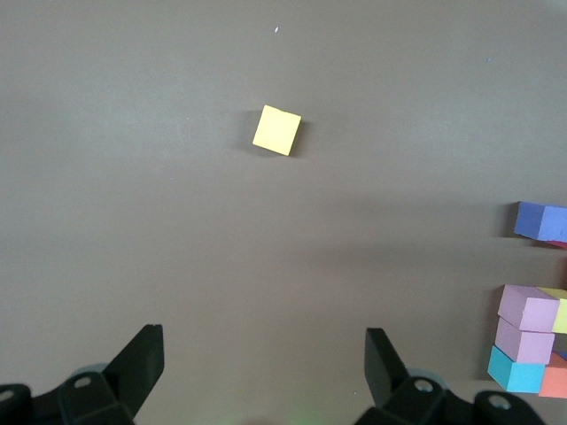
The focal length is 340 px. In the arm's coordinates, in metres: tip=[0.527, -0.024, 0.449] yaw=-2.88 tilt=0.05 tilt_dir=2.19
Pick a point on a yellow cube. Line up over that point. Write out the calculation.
Yellow cube: at (276, 130)
Going straight down, the gripper lands at: (275, 216)
Error right in the image ≈ 0.005 m
Error up in the image ≈ 0.143 m
Image right, in the arm's axes = (cos(yaw), sin(yaw)) = (cos(-2.88), sin(-2.88)) = (-0.966, -0.259)
Image up, in the arm's axes = (-sin(yaw), cos(yaw)) = (0.259, -0.966)
Move = error right * image right + error up * image up = 0.005 * (-0.966, -0.259) + 0.143 * (0.259, -0.966) = (0.032, -0.139) m
Goal = tip + move = (0.527, -0.024) + (0.032, -0.139) = (0.559, -0.163) m
Distance to move = sqrt(0.032^2 + (-0.139)^2) = 0.143 m
Lined up to begin with (within 0.02 m)? 0.143 >= 0.02, so no
